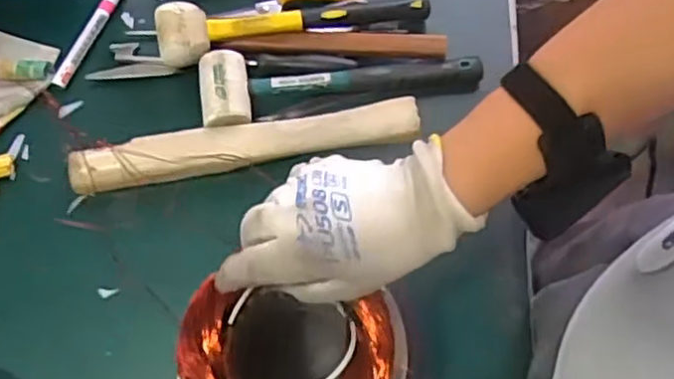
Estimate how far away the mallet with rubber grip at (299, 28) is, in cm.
69.0
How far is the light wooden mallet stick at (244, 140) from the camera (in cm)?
66.2
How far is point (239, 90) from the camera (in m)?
0.653
